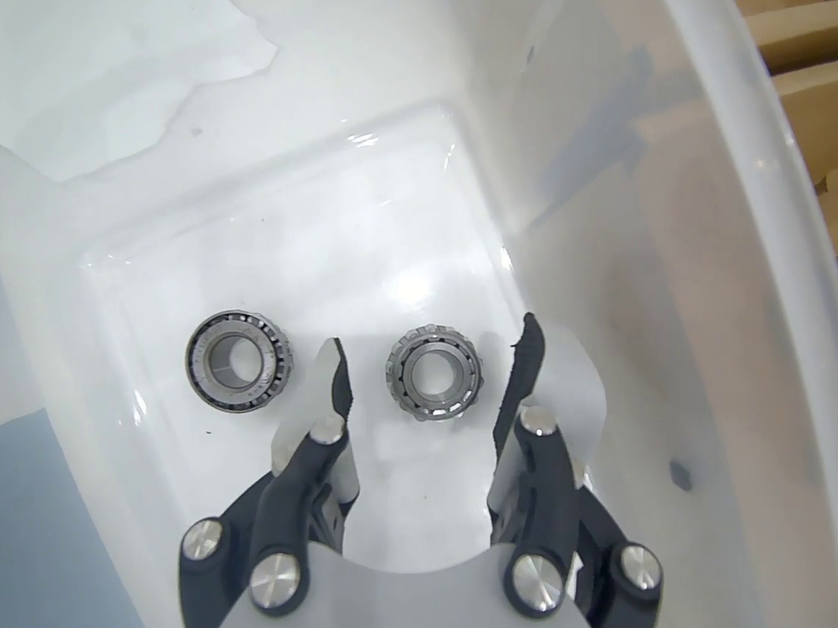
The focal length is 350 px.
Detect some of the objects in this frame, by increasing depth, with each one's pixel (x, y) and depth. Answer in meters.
- metal roller bearing: [431, 340], 0.127 m
- metal roller bearing: [211, 374], 0.129 m

